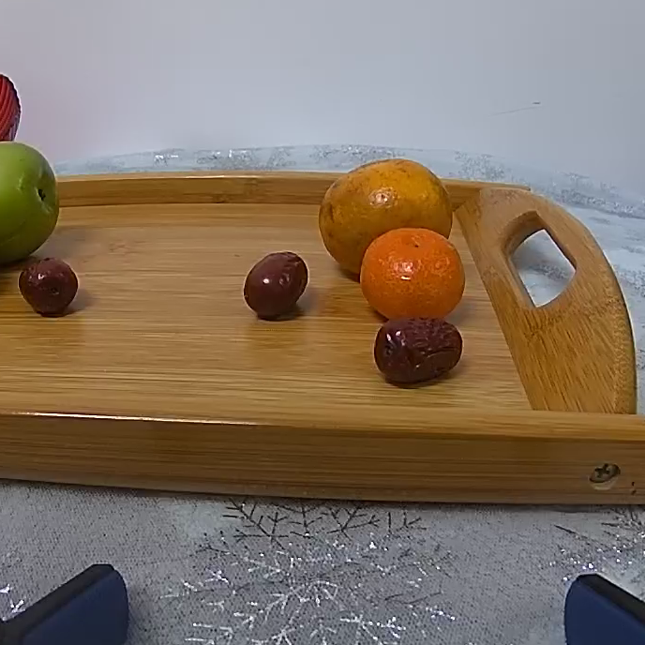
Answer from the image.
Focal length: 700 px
- how wide would u say the dark purple fruit at (414,350) is
Round it.
- Probably around 3 cm.
- Tell me the distance between the camera and the wooden tray at (139,412). Round it.
- Depth: 16 cm.
- How far is the smoother dark date at (279,277) to the dark purple fruit at (414,350)? Round it.
- It comes to 6 cm.
- How far from the camera would you say the smoother dark date at (279,277) is? Round it.
- The depth is 24 cm.
